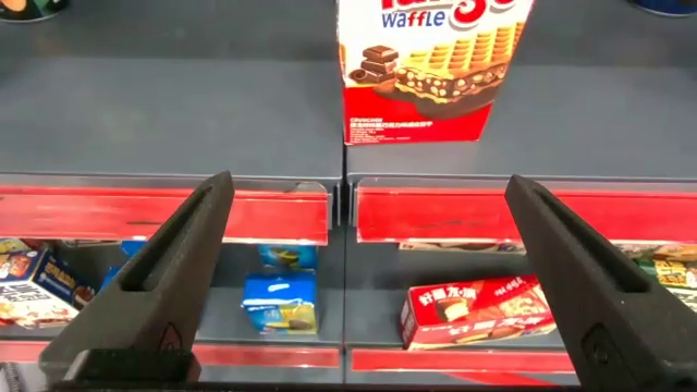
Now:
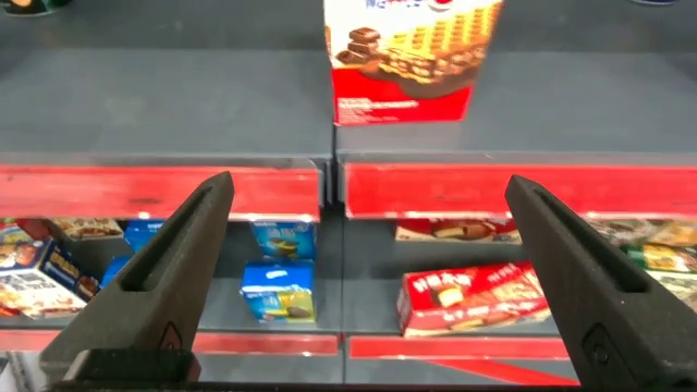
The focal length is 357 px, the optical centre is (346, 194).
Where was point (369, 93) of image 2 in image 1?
[383, 112]
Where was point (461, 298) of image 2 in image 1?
[466, 312]
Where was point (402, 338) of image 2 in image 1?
[405, 350]
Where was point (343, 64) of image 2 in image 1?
[356, 83]
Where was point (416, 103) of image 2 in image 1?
[431, 123]
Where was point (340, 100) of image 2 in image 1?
[352, 120]
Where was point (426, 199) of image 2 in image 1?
[438, 224]
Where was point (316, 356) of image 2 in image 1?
[315, 369]
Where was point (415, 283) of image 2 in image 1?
[420, 297]
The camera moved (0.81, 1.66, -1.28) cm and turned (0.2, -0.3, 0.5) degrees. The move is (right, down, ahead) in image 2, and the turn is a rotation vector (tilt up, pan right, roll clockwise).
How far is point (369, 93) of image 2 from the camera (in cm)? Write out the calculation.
In image 1: (383, 112)
Lens distortion: small
Without the rotation = (383, 112) rotated by (-0.2, 0.3, -0.5) degrees = (384, 113)
Shift in y = 113 − 93 = 20 px
Pixels from centre = 113 − 194 = -81 px
Depth = (focal length × move down − pixels from centre × move ahead) ÷ shift = (357 × 1.66 − (-81) × (-1.28)) ÷ 20 = (592.62 − 103.68) ÷ 20 = 488.94 ÷ 20 = 24.4 cm
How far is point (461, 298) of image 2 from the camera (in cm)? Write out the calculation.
In image 1: (466, 312)
Lens distortion: small
Without the rotation = (466, 312) rotated by (-0.2, 0.3, -0.5) degrees = (469, 313)
Shift in y = 313 − 298 = 15 px
Pixels from centre = 313 − 194 = 119 px
Depth = (focal length × move down − pixels from centre × move ahead) ÷ shift = (357 × 1.66 − 119 × (-1.28)) ÷ 15 = (592.62 − (-152.32)) ÷ 15 = 744.94 ÷ 15 = 49.7 cm
